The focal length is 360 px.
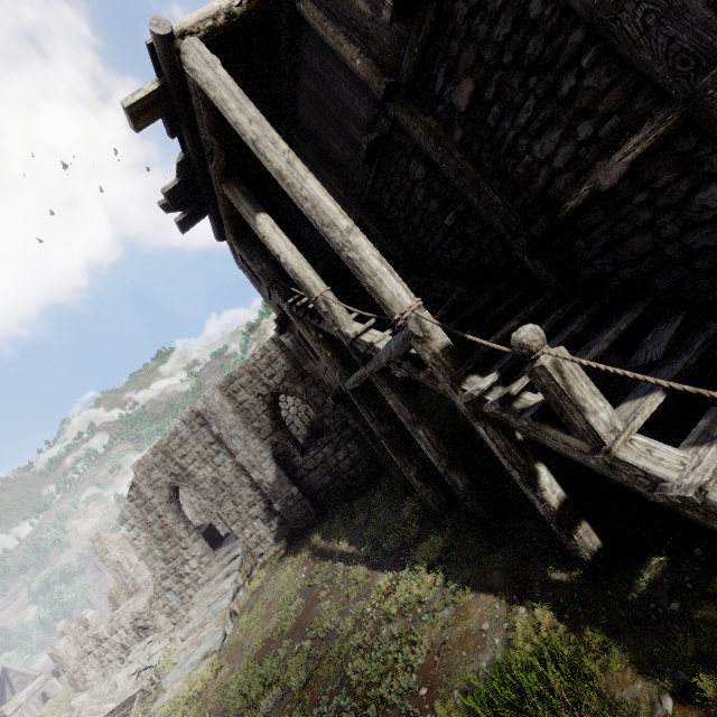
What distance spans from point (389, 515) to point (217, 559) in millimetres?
9842

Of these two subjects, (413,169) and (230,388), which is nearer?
(413,169)

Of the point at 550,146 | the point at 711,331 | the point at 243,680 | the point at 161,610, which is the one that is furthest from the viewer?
the point at 161,610

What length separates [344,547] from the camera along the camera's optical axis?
11.9m

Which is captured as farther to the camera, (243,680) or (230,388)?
(230,388)

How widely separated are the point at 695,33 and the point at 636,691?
5390 millimetres

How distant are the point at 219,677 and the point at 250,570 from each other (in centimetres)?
465

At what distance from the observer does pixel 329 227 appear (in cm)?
475

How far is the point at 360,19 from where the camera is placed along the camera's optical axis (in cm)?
513

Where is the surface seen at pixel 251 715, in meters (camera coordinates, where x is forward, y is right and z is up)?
(7.20, -2.15, -7.16)

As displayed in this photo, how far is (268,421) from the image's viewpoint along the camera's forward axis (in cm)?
1591

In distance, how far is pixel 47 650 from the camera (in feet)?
57.8

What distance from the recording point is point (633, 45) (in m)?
2.97

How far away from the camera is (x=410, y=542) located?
9.09 meters

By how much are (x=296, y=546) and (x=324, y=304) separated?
1196cm

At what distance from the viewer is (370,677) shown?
5547 millimetres

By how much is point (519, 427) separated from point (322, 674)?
6.18 m

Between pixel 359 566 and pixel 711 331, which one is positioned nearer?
pixel 711 331

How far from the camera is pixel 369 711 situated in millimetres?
4914

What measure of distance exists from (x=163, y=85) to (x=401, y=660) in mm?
9539

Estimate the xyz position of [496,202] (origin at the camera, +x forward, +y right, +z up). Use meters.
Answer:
(5.02, 1.94, 2.19)

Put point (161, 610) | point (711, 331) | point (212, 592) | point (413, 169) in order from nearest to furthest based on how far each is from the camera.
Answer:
1. point (711, 331)
2. point (413, 169)
3. point (212, 592)
4. point (161, 610)

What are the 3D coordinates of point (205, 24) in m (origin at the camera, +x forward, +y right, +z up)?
(5.29, -2.26, 4.93)
